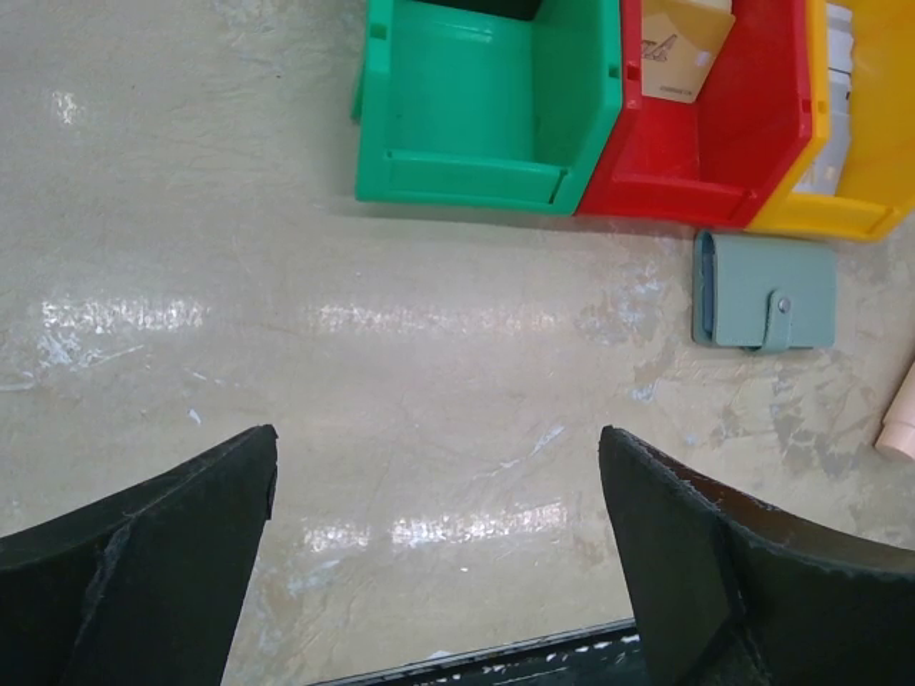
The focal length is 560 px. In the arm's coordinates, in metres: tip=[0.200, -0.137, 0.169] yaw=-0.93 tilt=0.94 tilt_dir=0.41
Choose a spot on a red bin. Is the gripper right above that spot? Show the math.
Red bin: pixel (706, 160)
Spot straight below the gripper: (360, 411)
Gap right in the image ≈ 0.220 m
Gap up in the image ≈ 0.161 m
Image right, in the arm's axes = (cos(yaw), sin(yaw)) = (cos(-0.93), sin(-0.93)) = (0.598, -0.802)
Image up, in the arm's axes = (-sin(yaw), cos(yaw)) = (0.802, 0.598)
Move = gap right × image right + gap up × image up = 0.220 × (0.598, -0.802) + 0.161 × (0.802, 0.598) = (0.261, -0.080) m
Goal = tip + move = (0.200, -0.137) + (0.261, -0.080) = (0.461, -0.217) m
Length of the move = √(0.261² + (-0.080)²) = 0.273 m
Lined up (within 0.02 m)? 0.273 ≥ 0.02, so no
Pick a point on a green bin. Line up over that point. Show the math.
Green bin: pixel (483, 110)
Spot straight below the gripper: (360, 411)
Gap right in the image ≈ 0.069 m
Gap up in the image ≈ 0.174 m
Image right, in the arm's axes = (cos(yaw), sin(yaw)) = (cos(-0.93), sin(-0.93)) = (0.598, -0.802)
Image up, in the arm's axes = (-sin(yaw), cos(yaw)) = (0.802, 0.598)
Move = gap right × image right + gap up × image up = 0.069 × (0.598, -0.802) + 0.174 × (0.802, 0.598) = (0.181, 0.049) m
Goal = tip + move = (0.200, -0.137) + (0.181, 0.049) = (0.381, -0.088) m
Length of the move = √(0.181² + 0.049²) = 0.188 m
Already lined up (within 0.02 m)? 0.188 ≥ 0.02, so no
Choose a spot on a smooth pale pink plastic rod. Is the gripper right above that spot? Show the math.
Smooth pale pink plastic rod: pixel (891, 435)
Spot straight below the gripper: (360, 411)
Gap right in the image ≈ 0.381 m
Gap up in the image ≈ -0.023 m
Image right, in the arm's axes = (cos(yaw), sin(yaw)) = (cos(-0.93), sin(-0.93)) = (0.598, -0.802)
Image up, in the arm's axes = (-sin(yaw), cos(yaw)) = (0.802, 0.598)
Move = gap right × image right + gap up × image up = 0.381 × (0.598, -0.802) + (-0.023) × (0.802, 0.598) = (0.209, -0.319) m
Goal = tip + move = (0.200, -0.137) + (0.209, -0.319) = (0.409, -0.456) m
Length of the move = √(0.209² + (-0.319)²) = 0.381 m
Lined up (within 0.02 m)? 0.381 ≥ 0.02, so no
